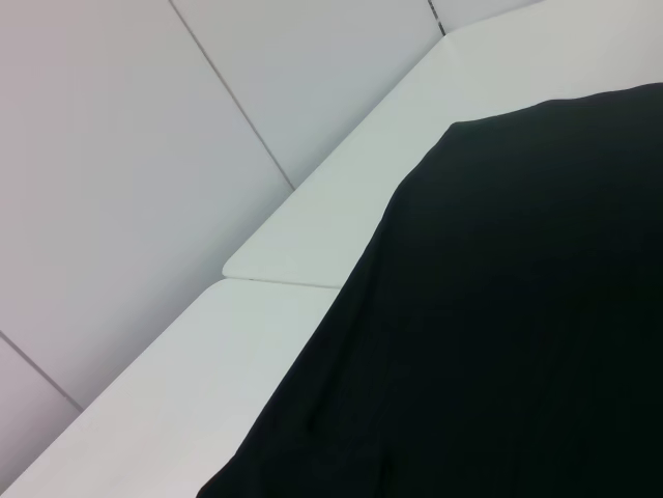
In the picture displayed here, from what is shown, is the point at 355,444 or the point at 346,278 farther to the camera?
the point at 346,278

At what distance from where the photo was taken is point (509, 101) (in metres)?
0.712

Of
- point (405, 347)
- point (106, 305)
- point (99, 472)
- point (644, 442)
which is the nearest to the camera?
point (644, 442)

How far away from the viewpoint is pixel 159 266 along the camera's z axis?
0.790 meters

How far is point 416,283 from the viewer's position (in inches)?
20.87

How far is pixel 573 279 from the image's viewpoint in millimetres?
436

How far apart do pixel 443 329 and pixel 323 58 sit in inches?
22.08

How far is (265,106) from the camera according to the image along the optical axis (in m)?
0.856

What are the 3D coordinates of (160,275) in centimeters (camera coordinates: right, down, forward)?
(-22.3, 3.0, 79.1)

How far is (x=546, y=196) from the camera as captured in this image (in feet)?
1.738

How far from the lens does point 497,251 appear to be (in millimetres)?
506

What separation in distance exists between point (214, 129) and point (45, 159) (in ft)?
0.685

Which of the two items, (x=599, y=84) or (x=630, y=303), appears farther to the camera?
(x=599, y=84)

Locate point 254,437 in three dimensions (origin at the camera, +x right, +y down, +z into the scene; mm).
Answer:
(-64, 142, 483)

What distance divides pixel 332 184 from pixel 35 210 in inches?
13.62

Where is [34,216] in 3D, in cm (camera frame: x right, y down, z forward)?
(-33.3, -3.9, 69.7)

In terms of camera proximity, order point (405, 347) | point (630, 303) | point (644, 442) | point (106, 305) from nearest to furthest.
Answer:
point (644, 442) → point (630, 303) → point (405, 347) → point (106, 305)

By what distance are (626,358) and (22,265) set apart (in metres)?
0.611

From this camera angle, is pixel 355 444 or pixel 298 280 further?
pixel 298 280

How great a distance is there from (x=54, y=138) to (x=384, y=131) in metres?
0.408

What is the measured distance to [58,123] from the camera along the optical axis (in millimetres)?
699

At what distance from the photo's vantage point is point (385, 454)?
40.0 cm

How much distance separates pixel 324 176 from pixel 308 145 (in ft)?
0.283
